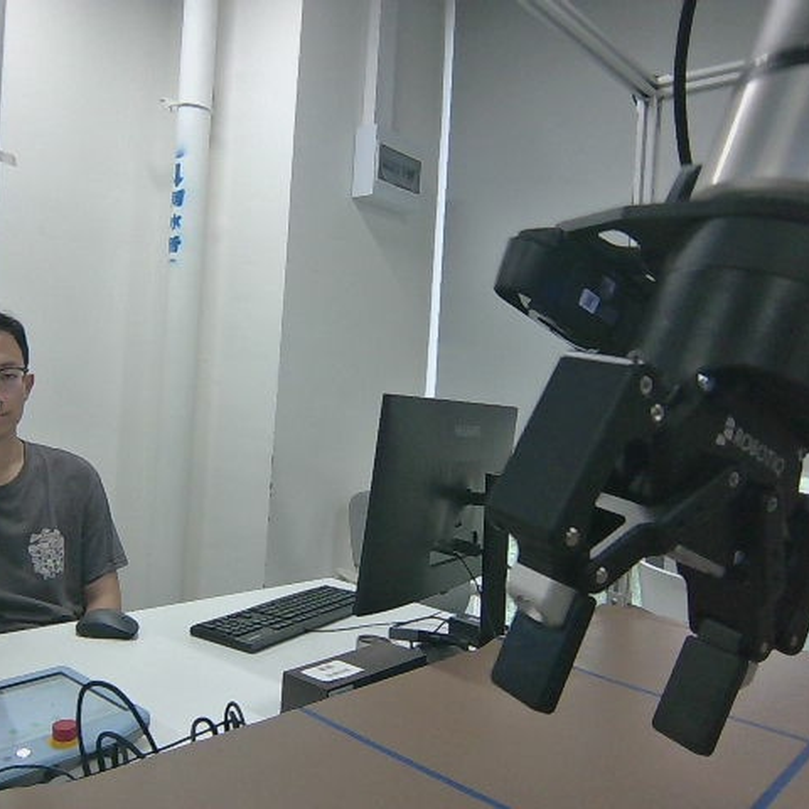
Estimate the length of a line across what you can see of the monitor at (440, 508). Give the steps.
Physical size ≈ 30.2 cm
Edge pixels: (431, 595), (452, 401)
Size in the image = sqrt((452 - 431)^2 + (595 - 401)^2) = 195 px
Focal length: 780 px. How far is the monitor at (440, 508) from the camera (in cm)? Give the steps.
Depth = focal length * physical size / size in the image = 780 * 30.2 / 195 = 120.8 cm
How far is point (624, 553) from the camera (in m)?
0.29
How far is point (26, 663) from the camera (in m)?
1.17
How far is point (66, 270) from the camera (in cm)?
252.1
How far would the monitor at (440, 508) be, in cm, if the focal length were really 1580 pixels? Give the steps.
Depth = focal length * physical size / size in the image = 1580 * 30.2 / 195 = 244.7 cm
